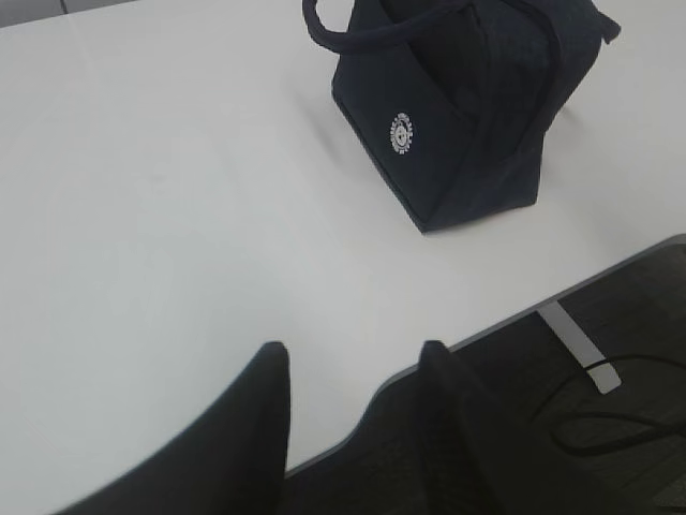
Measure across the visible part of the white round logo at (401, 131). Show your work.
True size ~ 3.5 cm
Opposite edges: (401, 113), (401, 153)
Apparent size = 153 - 113 = 40 px
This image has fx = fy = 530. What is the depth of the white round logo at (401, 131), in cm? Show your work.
Distance from the camera = focal length * true size / apparent size = 530 * 3.5 / 40 = 46.4 cm
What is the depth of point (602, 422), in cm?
116.4
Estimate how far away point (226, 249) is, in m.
0.471
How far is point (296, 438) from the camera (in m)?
0.379
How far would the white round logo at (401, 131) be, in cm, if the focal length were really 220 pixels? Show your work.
Distance from the camera = focal length * true size / apparent size = 220 * 3.5 / 40 = 19.2 cm
